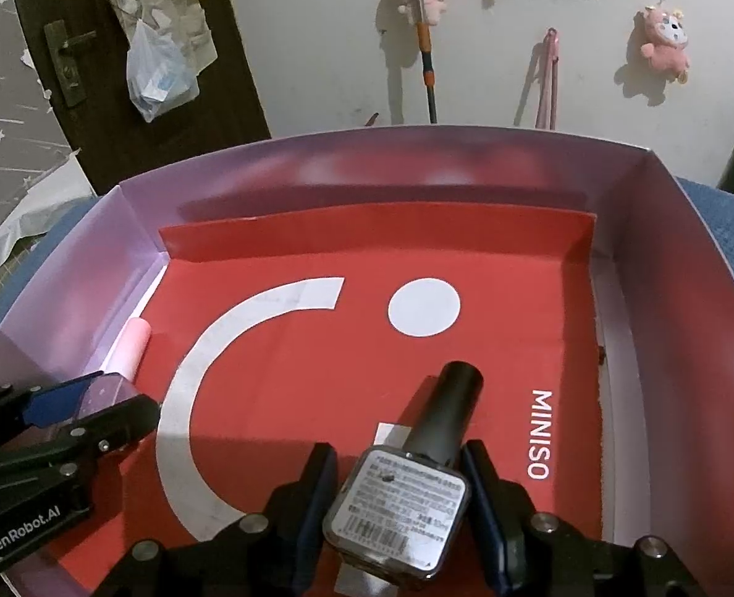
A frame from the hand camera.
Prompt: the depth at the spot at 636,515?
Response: The spot at 636,515 lies at roughly 87 mm from the camera.

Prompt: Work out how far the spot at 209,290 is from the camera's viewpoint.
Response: The camera sees the spot at 209,290 at a depth of 213 mm.

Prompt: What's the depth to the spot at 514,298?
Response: Looking through the camera, the spot at 514,298 is about 159 mm away.

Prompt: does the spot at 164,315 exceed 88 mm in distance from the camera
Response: Yes

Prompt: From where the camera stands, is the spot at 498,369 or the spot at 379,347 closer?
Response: Depth-wise, of the spot at 498,369 and the spot at 379,347, the nearer is the spot at 498,369.

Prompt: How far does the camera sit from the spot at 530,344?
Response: By my estimate, the spot at 530,344 is 143 mm from the camera.

